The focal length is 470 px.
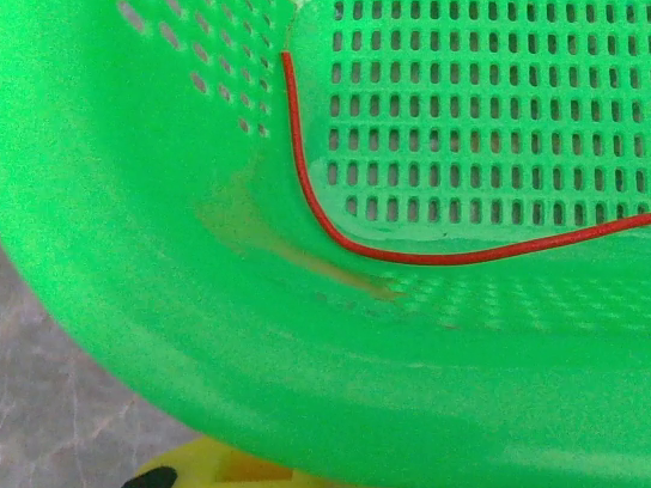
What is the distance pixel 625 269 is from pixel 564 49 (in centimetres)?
7.5

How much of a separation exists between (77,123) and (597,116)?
15.5cm

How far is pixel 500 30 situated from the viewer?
6.13 inches

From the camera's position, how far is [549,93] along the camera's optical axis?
15.2 centimetres

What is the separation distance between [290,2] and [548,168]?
0.10 meters

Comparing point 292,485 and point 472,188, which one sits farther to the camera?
point 472,188

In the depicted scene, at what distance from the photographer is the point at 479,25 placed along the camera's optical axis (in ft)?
0.51

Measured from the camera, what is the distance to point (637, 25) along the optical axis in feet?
0.50

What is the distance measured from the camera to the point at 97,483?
0.15m

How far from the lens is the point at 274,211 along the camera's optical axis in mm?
134

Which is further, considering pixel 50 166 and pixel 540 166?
pixel 540 166

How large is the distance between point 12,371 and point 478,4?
19.6 cm

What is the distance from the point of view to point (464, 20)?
157mm

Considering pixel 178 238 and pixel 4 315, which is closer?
pixel 178 238

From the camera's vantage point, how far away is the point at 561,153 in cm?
14.9

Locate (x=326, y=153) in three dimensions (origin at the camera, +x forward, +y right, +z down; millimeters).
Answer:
(153, 0, -29)

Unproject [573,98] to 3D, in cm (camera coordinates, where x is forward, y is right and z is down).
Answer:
(15.2, 8.2, -4.8)

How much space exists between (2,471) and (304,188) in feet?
0.42

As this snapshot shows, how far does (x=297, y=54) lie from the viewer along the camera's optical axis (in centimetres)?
15.8

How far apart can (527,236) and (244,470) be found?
112 millimetres

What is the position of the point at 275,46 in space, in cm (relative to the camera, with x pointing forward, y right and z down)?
(14.9, -1.6, -6.3)
